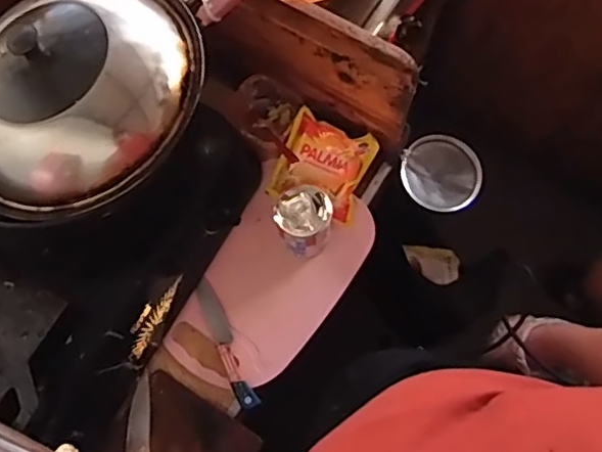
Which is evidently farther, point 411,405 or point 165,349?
point 165,349

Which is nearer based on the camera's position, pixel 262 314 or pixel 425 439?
pixel 425 439

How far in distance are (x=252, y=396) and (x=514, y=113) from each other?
1.023 meters

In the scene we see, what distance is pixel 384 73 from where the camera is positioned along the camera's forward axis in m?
0.731

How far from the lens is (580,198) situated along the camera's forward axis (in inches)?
60.01

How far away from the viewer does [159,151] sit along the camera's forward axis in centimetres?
65.8

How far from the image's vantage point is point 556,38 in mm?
1278

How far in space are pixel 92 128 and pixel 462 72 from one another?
3.280 ft

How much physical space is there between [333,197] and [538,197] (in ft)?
2.971

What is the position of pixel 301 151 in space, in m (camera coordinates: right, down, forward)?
(0.000, -0.109, 0.891)

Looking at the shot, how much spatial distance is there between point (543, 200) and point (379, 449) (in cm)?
130.2

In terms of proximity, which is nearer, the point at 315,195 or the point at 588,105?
the point at 315,195

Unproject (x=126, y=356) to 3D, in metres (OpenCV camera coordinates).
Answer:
(-0.227, 0.169, 0.788)

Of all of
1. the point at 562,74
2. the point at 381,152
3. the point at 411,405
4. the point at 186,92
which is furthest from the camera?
the point at 562,74

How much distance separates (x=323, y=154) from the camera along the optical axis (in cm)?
88.9

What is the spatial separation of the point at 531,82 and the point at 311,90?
0.767 metres

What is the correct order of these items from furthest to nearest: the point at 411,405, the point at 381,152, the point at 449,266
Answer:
the point at 449,266, the point at 381,152, the point at 411,405

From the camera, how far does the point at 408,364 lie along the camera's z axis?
2.321 feet

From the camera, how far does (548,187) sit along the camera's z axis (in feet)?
5.121

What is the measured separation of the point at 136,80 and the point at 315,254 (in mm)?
337

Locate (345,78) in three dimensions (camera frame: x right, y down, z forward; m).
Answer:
(0.058, -0.190, 0.782)

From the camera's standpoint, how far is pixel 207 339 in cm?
85.0

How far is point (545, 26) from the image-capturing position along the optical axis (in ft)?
4.170
